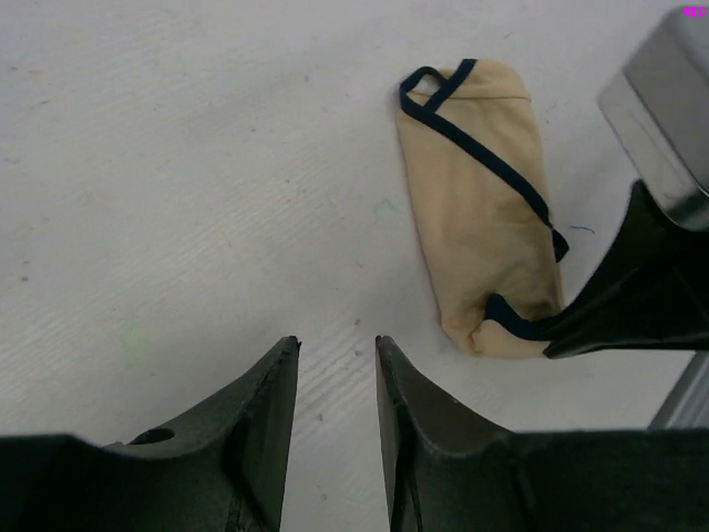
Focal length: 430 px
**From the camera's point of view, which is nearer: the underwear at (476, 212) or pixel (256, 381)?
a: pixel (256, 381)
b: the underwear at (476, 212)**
a

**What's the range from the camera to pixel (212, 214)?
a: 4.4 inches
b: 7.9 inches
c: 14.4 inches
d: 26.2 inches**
b

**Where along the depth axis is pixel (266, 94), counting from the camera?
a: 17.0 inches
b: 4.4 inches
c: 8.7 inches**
c

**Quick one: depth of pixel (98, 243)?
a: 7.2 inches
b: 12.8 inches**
a

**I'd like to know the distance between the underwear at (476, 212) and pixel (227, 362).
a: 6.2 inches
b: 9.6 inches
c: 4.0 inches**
a

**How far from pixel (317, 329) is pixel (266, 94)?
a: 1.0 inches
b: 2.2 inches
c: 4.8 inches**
c

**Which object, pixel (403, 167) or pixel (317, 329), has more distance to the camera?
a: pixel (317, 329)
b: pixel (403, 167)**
b

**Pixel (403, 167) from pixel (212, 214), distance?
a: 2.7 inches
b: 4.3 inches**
b

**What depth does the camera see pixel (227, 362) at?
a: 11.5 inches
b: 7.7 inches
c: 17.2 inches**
b

